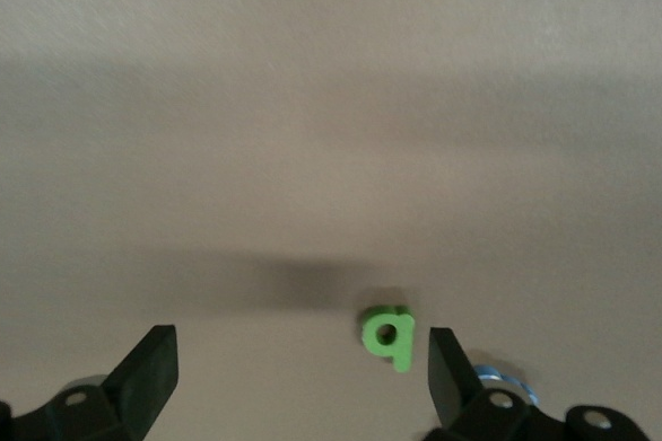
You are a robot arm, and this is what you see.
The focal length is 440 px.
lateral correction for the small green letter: right
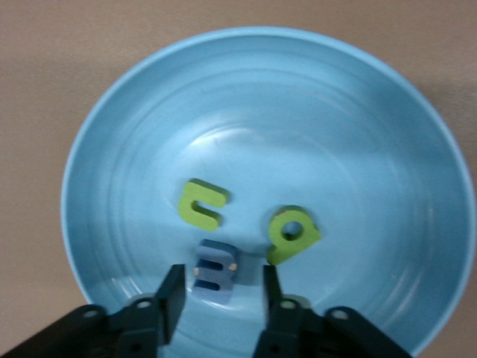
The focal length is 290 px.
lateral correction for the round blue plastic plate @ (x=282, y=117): right
